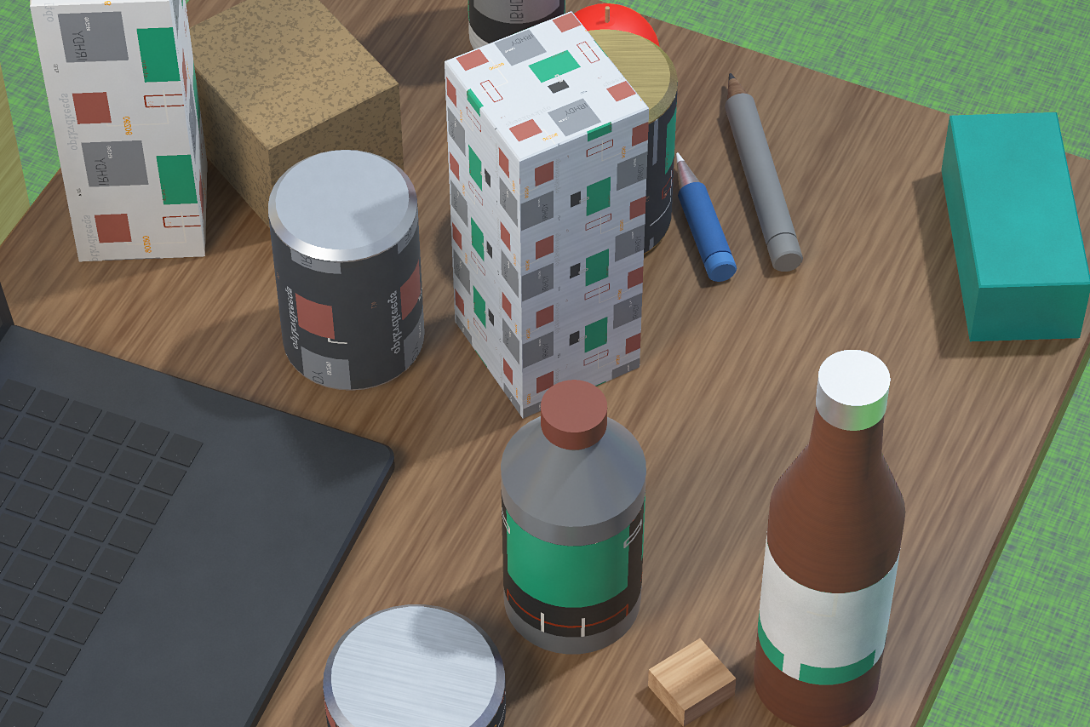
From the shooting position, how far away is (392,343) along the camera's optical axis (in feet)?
4.93

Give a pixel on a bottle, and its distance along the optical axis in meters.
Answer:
(831, 556), 1.289 meters

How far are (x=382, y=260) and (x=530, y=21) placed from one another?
24.9 centimetres

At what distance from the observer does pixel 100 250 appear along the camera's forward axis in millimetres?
1575

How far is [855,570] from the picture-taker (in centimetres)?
129.6

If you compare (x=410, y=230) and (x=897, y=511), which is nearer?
(x=897, y=511)

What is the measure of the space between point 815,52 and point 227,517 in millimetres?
1642

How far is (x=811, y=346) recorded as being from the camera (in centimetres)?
154.4

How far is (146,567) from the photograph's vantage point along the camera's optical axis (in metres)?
1.44

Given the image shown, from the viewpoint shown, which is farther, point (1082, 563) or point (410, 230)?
point (1082, 563)

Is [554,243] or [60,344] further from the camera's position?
[60,344]

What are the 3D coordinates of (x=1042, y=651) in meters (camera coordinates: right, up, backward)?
(0.429, -0.248, -2.545)

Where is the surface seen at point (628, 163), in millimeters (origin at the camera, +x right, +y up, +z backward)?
(40, 95, -1405)

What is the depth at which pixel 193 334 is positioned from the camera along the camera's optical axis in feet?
5.08

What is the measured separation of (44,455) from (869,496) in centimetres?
44.5

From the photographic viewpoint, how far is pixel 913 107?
165.1 centimetres

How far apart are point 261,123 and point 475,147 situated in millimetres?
180

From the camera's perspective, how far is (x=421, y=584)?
145.1 centimetres
